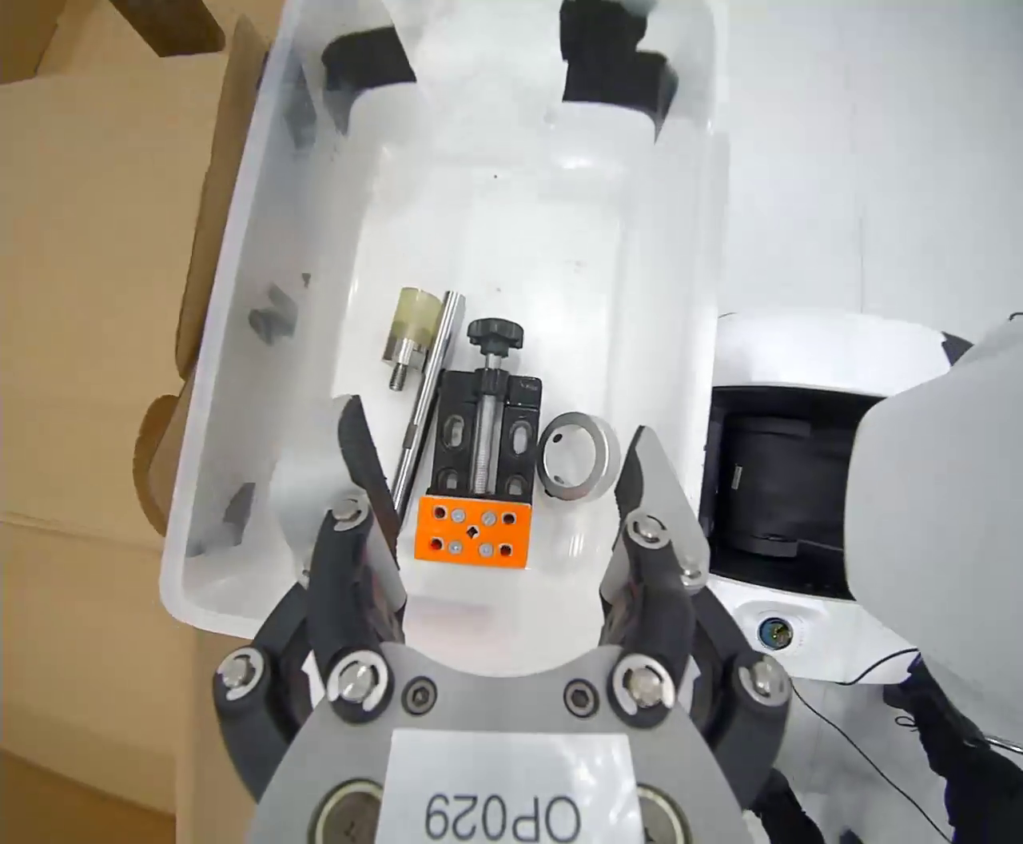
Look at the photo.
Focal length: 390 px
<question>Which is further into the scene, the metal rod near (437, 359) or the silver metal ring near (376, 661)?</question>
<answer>metal rod</answer>
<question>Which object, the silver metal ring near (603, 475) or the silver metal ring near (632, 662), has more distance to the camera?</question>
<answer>silver metal ring near (603, 475)</answer>
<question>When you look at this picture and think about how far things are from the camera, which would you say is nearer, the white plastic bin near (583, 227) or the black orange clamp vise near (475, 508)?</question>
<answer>black orange clamp vise</answer>
